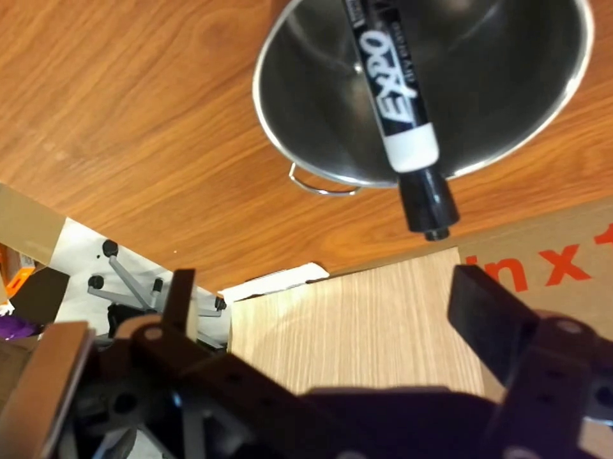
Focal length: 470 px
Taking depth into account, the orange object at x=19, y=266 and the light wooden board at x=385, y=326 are 140 cm apart.
